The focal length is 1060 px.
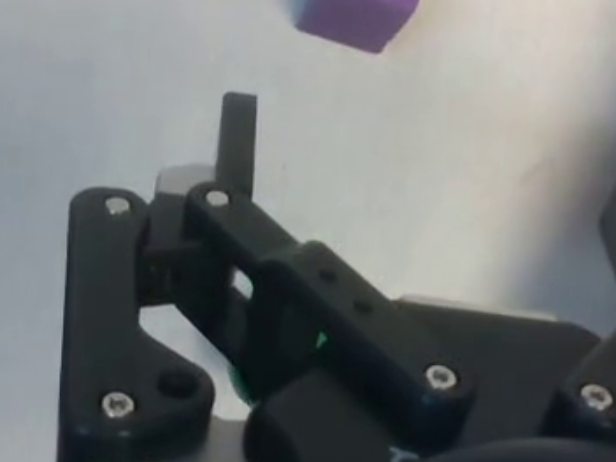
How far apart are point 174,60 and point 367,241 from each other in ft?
0.326

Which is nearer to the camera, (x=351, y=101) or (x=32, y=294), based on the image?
(x=351, y=101)

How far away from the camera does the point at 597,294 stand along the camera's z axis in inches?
16.34

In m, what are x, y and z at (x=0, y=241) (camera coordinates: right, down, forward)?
(-0.117, 0.004, 0.404)

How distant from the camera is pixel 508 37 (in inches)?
14.01

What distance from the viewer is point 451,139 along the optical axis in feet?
1.238

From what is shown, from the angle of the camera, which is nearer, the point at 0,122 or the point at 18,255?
the point at 0,122

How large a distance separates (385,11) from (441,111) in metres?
0.061

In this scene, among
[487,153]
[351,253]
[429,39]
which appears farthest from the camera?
[351,253]

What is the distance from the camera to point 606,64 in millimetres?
361

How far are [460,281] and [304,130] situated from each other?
0.293 feet

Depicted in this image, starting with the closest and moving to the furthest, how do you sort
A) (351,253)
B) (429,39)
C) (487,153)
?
(429,39) → (487,153) → (351,253)

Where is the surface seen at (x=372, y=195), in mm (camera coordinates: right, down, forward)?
(24, -13, 391)

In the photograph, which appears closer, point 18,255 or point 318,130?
point 318,130

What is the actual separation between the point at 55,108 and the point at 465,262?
16.1 cm

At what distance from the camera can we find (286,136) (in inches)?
14.84

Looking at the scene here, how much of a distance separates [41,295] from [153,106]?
0.323ft

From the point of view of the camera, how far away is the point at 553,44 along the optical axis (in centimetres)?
35.7

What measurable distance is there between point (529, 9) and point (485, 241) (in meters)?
0.091

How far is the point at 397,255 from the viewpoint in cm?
40.6

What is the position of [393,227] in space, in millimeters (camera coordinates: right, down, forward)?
(32, -1, 399)

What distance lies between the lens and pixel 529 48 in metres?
0.358

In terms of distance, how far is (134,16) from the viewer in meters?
0.353
